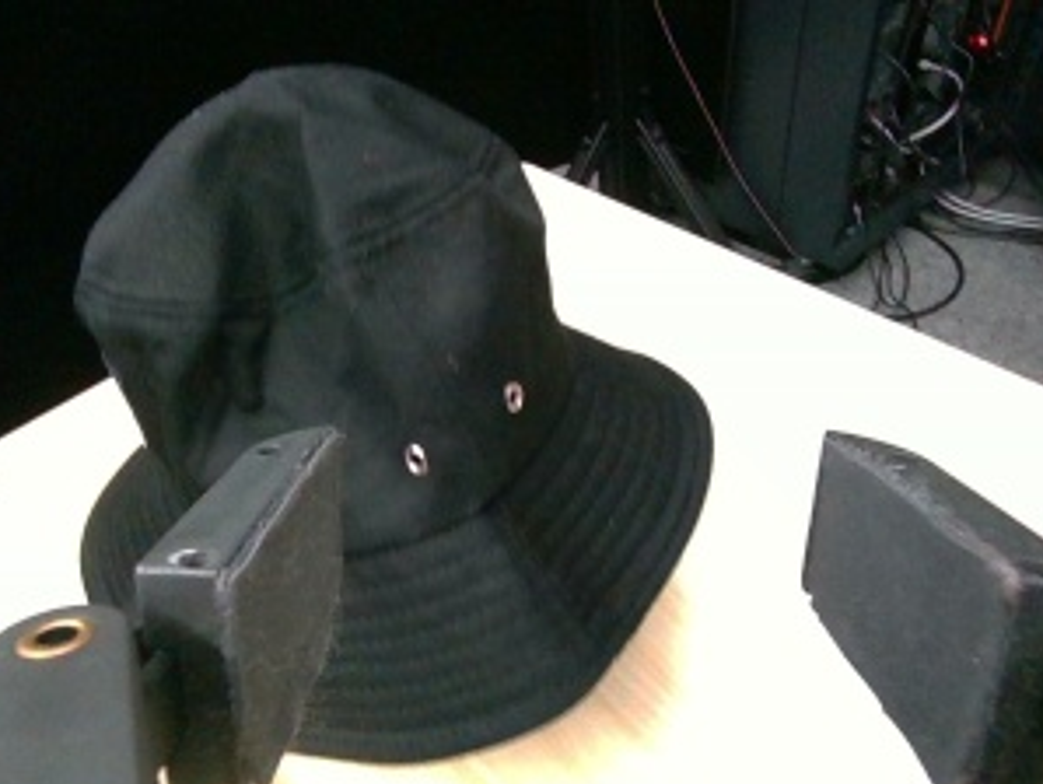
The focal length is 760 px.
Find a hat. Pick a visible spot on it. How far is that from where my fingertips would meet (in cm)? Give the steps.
Where the fingertips would meet: pixel (559, 464), depth ~ 11.2 cm
Hat: pixel (316, 285), depth ~ 23.3 cm
Ahead = object depth - fingertip depth = 23.3 - 11.2 = 12.1 cm
Right of the fingertips ~ -6.5 cm
Down from the fingertips ~ -4.8 cm
Straight-line distance = sqrt(ahead**2 + right**2 + down**2) = sqrt(12.1**2 + (-6.5)**2 + (-4.8)**2) = 14.5 cm
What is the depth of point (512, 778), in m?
0.331
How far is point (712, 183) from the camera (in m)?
1.566
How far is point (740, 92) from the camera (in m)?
1.402
